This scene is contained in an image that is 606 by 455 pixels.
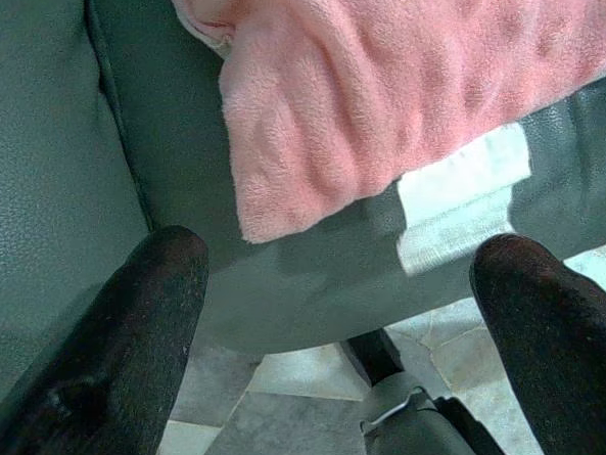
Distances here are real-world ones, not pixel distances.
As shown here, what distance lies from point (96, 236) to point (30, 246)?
2.9cm

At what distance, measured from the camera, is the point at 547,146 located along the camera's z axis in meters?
0.180

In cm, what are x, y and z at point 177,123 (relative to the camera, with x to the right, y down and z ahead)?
(-5.7, -4.7, 18.8)

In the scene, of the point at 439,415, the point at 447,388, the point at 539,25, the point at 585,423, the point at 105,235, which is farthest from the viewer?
the point at 447,388

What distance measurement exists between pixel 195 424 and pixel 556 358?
2.148 ft

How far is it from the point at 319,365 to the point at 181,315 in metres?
0.575

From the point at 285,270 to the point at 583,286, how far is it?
0.437 ft

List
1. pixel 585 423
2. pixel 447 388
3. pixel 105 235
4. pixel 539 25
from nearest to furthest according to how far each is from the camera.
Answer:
1. pixel 585 423
2. pixel 539 25
3. pixel 105 235
4. pixel 447 388

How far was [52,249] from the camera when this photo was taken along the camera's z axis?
0.152 m

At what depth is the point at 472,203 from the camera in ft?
0.606

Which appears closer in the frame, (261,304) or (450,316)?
(261,304)

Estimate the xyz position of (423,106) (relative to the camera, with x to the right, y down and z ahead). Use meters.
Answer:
(0.034, -0.034, 0.116)

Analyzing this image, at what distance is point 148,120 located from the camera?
0.631 feet

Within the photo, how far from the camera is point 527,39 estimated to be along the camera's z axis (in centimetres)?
11.4

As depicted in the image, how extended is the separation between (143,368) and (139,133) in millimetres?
153

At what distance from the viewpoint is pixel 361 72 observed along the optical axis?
0.106m

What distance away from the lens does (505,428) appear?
60.8 cm

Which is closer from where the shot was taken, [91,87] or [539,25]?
[539,25]

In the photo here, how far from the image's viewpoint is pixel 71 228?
6.39 inches

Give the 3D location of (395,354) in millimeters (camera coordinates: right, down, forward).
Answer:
(138, 189, 612)

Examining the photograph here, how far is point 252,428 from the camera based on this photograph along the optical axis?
622 mm

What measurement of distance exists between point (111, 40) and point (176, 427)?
0.590 metres

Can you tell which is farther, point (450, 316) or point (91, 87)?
point (450, 316)
